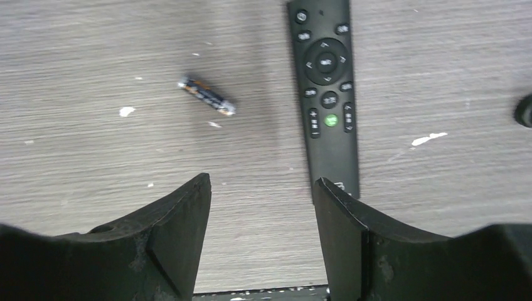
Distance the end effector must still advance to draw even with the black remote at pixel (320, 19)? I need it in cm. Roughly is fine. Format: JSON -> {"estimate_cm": 9}
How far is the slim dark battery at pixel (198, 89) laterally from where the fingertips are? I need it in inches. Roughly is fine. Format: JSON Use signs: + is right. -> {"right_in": -2}
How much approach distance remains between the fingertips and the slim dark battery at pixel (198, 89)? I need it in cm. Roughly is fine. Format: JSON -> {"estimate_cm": 7}
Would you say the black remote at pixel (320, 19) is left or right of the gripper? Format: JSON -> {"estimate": "right"}
